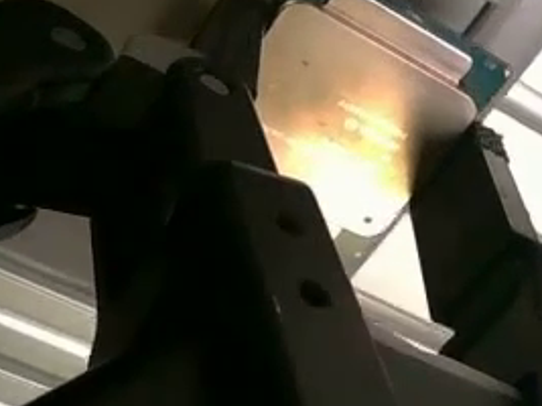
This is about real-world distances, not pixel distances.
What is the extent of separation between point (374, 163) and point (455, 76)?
0.022 metres

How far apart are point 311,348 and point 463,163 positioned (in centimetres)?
8.2

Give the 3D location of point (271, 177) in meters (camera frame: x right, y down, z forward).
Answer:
(0.000, -0.003, 0.095)

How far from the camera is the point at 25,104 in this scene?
10.0 centimetres

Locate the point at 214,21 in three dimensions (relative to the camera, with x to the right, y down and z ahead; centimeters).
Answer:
(-1.0, -3.1, 13.5)

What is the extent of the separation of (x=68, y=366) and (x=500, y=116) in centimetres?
15.5

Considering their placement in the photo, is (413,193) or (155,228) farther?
(413,193)

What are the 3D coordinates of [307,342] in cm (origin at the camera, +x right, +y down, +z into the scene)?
(0.3, 1.2, 7.3)

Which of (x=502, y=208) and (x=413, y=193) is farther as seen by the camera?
(x=413, y=193)

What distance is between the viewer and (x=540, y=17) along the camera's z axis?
0.581 ft

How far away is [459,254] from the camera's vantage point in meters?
0.137

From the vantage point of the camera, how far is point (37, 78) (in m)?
0.101

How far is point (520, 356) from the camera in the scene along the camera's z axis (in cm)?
10.2

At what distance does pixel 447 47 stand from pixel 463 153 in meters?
0.020

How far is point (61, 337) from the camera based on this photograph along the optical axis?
0.839 feet

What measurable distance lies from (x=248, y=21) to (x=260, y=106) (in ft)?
0.055

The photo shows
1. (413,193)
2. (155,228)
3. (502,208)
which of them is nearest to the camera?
(155,228)

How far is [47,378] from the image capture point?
26.6 cm

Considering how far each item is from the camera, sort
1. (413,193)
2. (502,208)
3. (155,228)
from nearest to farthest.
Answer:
(155,228), (502,208), (413,193)

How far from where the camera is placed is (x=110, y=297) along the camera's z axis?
102 mm

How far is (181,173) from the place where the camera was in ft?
0.331
